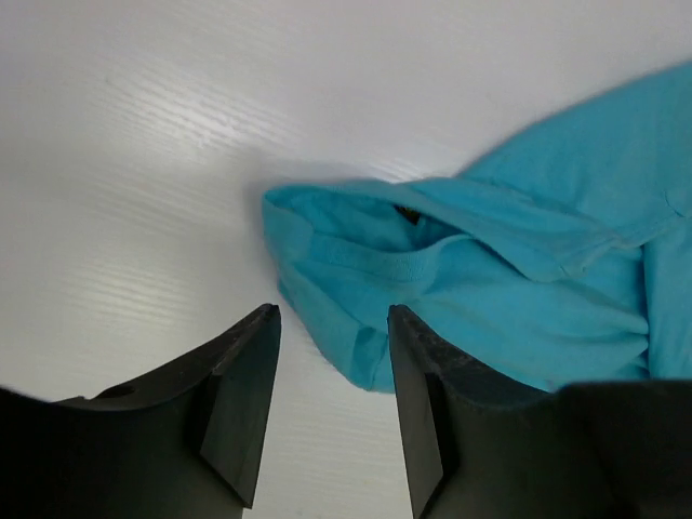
- Tell me the distance from the viewpoint to the spot at pixel (581, 340).
(A) 933 mm (B) 1692 mm (C) 514 mm (D) 283 mm
- D
- how far apart the spot at pixel (653, 297) and the spot at pixel (581, 340)
(A) 66 mm (B) 42 mm
- A
- Please verify whether the lens is less than 140 mm from the spot at pixel (653, 297).
(A) Yes (B) No
- B
- Which is farther away in this picture, the spot at pixel (493, 27) or the spot at pixel (20, 97)?
(A) the spot at pixel (20, 97) (B) the spot at pixel (493, 27)
- B
- Tell me the distance from the camera to the spot at pixel (470, 288).
(A) 424 mm (B) 250 mm
- B
- Estimate the distance from the camera to the spot at pixel (203, 172).
(A) 227 mm (B) 108 mm
- A
